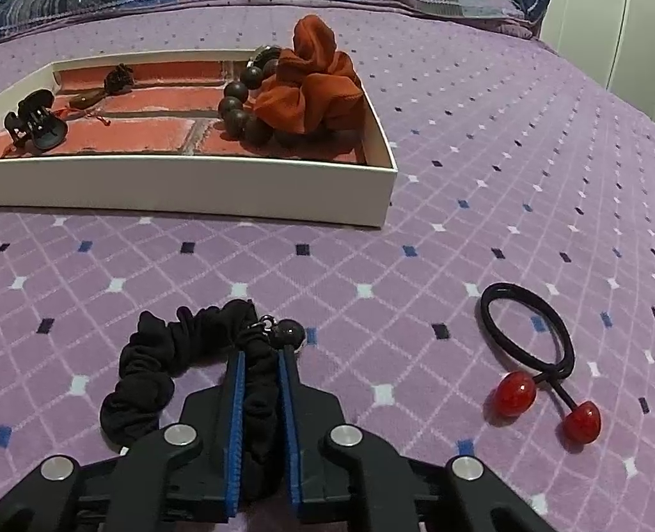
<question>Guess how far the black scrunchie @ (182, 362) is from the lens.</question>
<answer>I'd estimate 118 millimeters.</answer>
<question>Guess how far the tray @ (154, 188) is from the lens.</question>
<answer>I'd estimate 184 millimeters.</answer>
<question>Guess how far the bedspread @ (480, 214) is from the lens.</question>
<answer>I'd estimate 233 millimeters.</answer>
